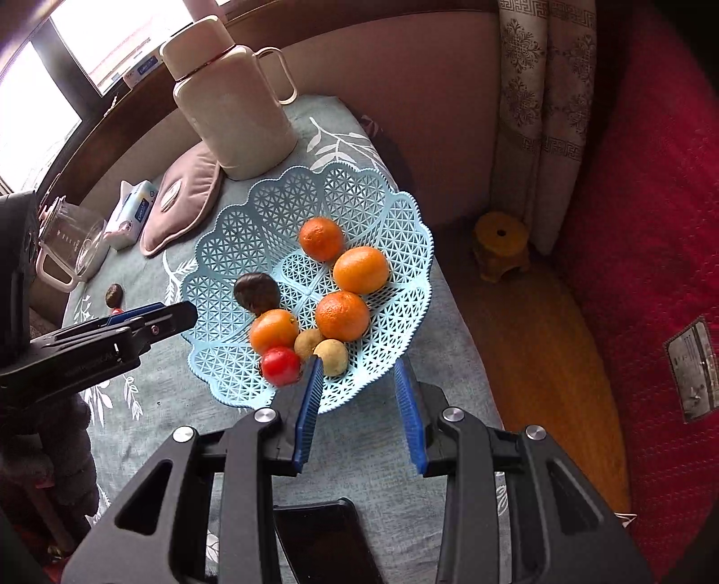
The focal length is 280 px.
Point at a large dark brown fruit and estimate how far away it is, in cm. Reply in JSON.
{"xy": [256, 292], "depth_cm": 22.0}
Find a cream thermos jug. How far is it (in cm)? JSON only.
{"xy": [234, 99], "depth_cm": 25.0}
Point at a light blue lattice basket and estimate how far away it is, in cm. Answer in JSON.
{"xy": [252, 234], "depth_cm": 26.2}
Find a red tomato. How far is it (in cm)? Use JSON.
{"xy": [281, 365], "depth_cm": 18.6}
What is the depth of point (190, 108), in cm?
24.1
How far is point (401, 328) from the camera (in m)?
0.180
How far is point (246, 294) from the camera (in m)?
0.217
